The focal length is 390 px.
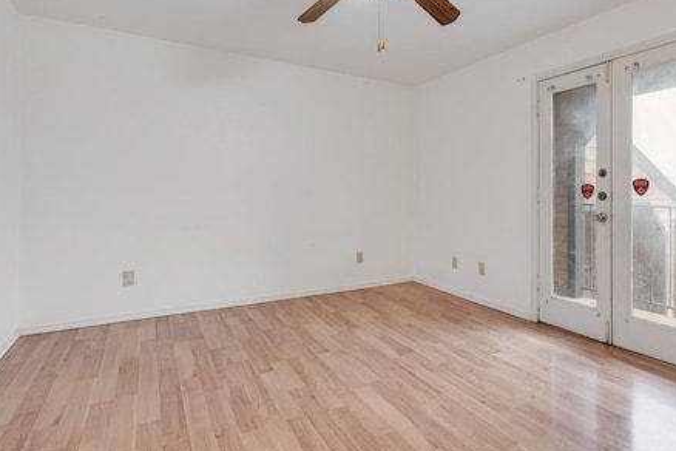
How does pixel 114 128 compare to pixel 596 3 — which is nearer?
pixel 596 3

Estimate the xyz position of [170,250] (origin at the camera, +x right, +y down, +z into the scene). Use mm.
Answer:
(-1423, 202, 3674)

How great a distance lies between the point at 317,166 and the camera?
4.18 metres

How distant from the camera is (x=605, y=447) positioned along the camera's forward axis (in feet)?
5.24

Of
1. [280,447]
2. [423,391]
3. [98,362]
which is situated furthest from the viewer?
[98,362]

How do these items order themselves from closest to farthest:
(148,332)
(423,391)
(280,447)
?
(280,447) → (423,391) → (148,332)

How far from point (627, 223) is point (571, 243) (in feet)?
1.57

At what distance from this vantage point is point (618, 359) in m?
2.37

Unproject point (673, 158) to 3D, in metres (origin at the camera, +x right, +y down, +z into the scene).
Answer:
(2.10, -0.42, 2.14)

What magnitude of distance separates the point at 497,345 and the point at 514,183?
140 cm

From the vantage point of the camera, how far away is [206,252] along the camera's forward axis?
12.4ft

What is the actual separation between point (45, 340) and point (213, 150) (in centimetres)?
187

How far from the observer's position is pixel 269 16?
2.84m

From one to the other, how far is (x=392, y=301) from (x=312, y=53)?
2507 millimetres

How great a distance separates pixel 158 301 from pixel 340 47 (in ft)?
8.97

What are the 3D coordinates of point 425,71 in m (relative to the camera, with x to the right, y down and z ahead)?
(0.96, -1.66, 3.97)

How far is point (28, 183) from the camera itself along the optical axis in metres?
3.25

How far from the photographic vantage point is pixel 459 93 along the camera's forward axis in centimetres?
386

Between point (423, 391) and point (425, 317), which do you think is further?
point (425, 317)

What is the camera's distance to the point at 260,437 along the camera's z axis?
187 cm

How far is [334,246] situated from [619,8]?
10.7 feet

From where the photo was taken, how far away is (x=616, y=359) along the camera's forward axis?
2.37 m

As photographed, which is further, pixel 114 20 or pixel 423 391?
pixel 114 20
